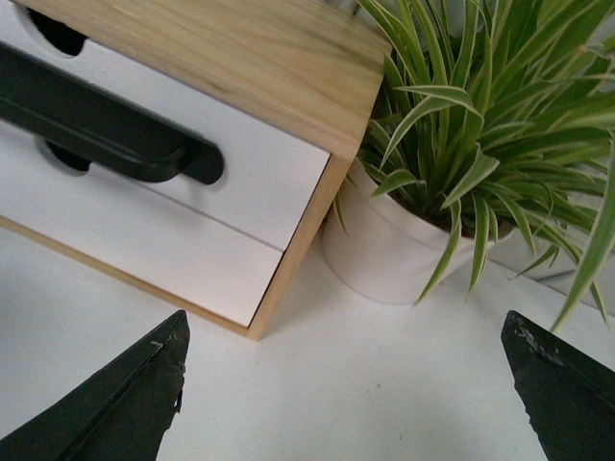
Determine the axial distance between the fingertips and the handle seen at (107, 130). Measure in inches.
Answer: about 5.1 in
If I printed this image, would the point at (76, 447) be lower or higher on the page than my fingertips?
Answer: lower
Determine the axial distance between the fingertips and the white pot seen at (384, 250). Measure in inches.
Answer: about 9.2 in
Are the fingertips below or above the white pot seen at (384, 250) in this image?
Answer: below
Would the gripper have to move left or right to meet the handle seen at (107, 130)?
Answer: left
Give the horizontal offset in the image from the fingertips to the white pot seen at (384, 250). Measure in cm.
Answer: 6.4 cm to the right
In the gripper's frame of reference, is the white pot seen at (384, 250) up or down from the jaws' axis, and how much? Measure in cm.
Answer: 12.5 cm down
